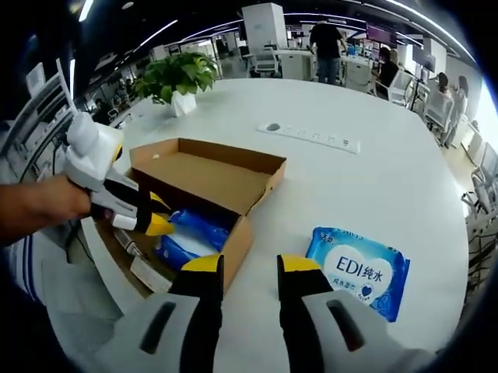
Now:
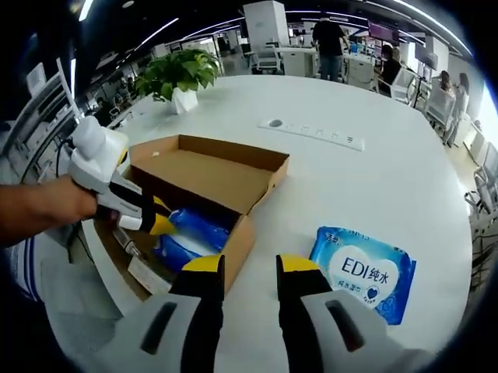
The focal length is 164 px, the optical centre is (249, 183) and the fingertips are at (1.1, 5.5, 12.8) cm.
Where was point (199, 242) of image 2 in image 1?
[200, 241]
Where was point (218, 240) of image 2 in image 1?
[218, 239]
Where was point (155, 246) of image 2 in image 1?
[156, 247]
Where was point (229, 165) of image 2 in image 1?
[228, 168]
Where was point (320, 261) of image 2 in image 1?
[315, 260]
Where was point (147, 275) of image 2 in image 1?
[149, 274]
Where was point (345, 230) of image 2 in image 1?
[340, 230]
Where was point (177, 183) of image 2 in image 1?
[177, 184]
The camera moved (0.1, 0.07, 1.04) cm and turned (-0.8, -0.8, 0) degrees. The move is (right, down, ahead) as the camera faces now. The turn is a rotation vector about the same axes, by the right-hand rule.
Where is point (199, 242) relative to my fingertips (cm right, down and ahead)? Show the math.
Match in image 1: (200, 241)
Lens distortion: small
Without the rotation = (200, 241) rotated by (0.8, 0.8, 0) degrees = (203, 238)
Parallax in x = 203 - 199 = 4 px, too small to triangulate
Depth by eye ≈ 20.2 cm
Right of the camera ≈ -6.6 cm
Down from the camera ≈ 7.8 cm
From the fingertips = (right, down, depth) - fingertips = (-6.6, 7.8, 20.2) - (1.1, 5.5, 12.8) = (-7.7, 2.3, 7.4) cm
Between the fingers? no
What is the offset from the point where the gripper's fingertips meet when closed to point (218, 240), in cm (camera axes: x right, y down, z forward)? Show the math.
Match in image 1: (218, 239)
Lens distortion: small
Without the rotation = (218, 239) rotated by (0.8, 0.8, 0) degrees = (221, 236)
Parallax in y = 236 - 240 = -4 px, too small to triangulate
Depth by eye ≈ 20.0 cm
Right of the camera ≈ -4.0 cm
Down from the camera ≈ 7.3 cm
From the fingertips = (right, down, depth) - fingertips = (-4.0, 7.3, 20.0) - (1.1, 5.5, 12.8) = (-5.1, 1.8, 7.2) cm
Between the fingers? no
